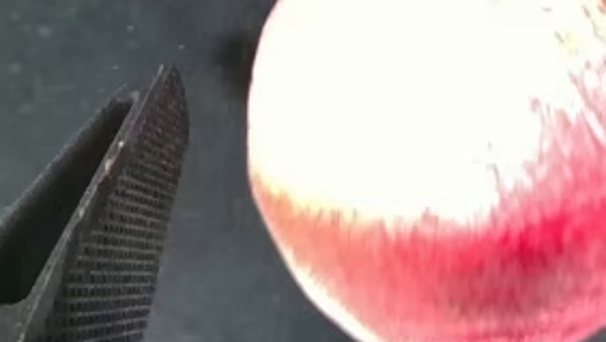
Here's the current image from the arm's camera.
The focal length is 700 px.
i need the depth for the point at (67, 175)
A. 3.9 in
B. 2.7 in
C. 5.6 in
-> A.
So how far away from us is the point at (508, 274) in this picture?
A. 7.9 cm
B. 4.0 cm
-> A.
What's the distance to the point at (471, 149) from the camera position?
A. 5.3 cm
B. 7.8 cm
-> B.
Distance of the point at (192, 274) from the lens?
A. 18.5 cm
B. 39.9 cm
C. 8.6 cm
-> A.
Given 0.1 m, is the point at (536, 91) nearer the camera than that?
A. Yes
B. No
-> A.
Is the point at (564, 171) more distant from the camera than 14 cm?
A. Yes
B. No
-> B.
